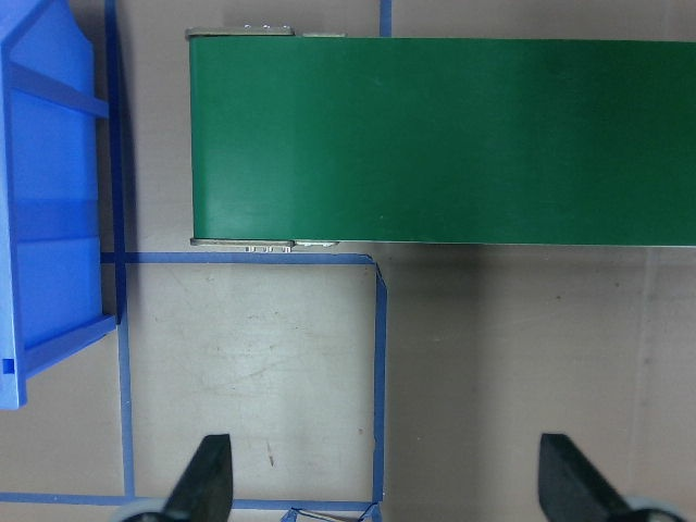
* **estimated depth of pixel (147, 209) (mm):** 458
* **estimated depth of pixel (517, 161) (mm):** 379
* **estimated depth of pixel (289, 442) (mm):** 480
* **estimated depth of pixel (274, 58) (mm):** 373
